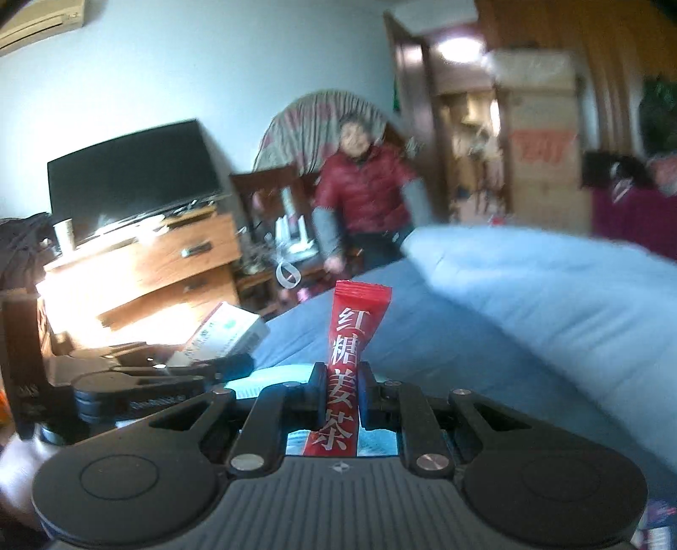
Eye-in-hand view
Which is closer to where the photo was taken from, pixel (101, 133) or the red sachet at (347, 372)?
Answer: The red sachet at (347, 372) is closest.
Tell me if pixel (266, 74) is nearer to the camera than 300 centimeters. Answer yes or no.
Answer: Yes.
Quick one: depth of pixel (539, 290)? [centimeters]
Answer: The camera is 53.6 centimeters from pixel (539, 290).
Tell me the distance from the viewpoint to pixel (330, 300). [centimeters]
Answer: About 97.1 centimeters from the camera.
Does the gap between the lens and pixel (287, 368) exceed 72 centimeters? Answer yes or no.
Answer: No.
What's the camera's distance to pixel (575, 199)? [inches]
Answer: That's 44.2 inches.
